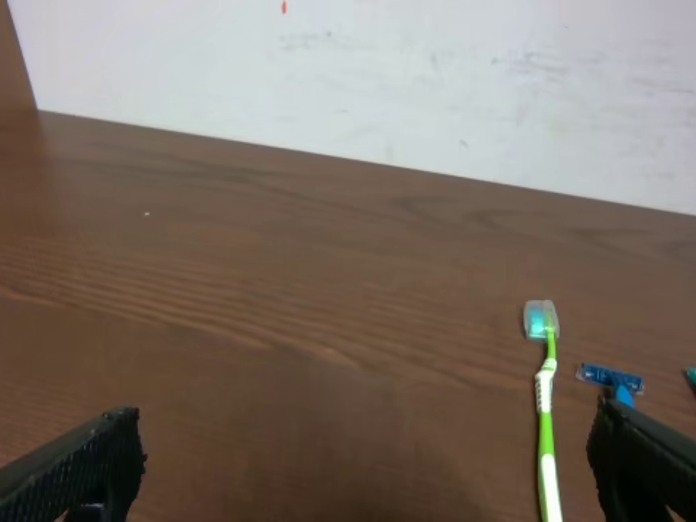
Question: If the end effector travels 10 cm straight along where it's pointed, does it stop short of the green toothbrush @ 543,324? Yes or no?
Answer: Yes.

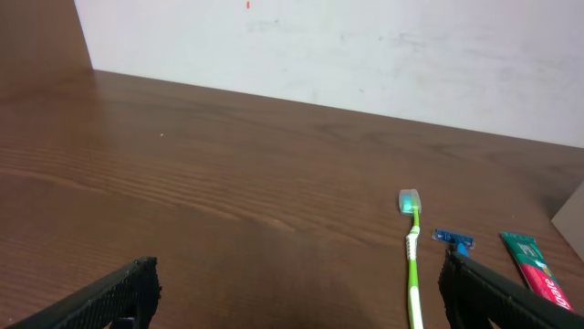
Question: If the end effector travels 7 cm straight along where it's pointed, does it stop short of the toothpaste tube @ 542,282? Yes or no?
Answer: Yes.

